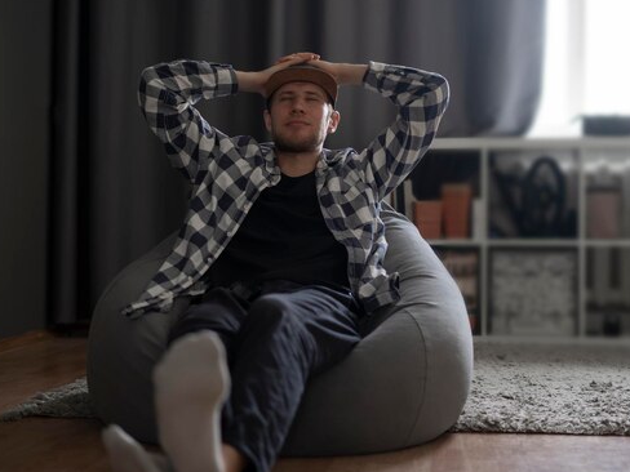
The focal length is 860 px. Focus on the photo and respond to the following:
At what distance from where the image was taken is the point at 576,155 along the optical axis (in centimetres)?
360

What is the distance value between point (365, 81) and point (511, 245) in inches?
61.9

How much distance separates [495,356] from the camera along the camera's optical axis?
308cm

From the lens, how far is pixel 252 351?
143cm

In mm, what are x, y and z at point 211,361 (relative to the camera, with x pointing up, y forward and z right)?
(-168, 1150, -139)

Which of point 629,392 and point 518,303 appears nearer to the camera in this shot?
point 629,392

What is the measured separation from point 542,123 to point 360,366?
2.45m

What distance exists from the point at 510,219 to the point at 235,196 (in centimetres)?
187

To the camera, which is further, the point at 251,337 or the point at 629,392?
the point at 629,392

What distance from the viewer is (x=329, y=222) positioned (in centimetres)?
209

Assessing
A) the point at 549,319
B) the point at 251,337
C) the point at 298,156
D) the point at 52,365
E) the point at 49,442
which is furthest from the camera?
the point at 549,319

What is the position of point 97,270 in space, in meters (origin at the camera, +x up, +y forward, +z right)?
(-0.15, 3.79, -0.95)

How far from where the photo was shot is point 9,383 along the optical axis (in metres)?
2.59

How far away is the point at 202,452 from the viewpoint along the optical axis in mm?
1160

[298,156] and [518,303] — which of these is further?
[518,303]

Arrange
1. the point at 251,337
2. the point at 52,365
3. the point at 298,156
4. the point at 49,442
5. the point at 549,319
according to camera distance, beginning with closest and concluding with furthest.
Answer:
1. the point at 251,337
2. the point at 49,442
3. the point at 298,156
4. the point at 52,365
5. the point at 549,319

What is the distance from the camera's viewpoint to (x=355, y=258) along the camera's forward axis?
205cm

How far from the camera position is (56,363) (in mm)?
2988

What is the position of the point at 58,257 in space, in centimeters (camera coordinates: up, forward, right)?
(-9, 372, -110)

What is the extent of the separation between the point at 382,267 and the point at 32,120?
196 centimetres

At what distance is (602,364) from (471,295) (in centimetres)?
73

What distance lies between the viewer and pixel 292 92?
216 centimetres

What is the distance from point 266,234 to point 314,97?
368mm
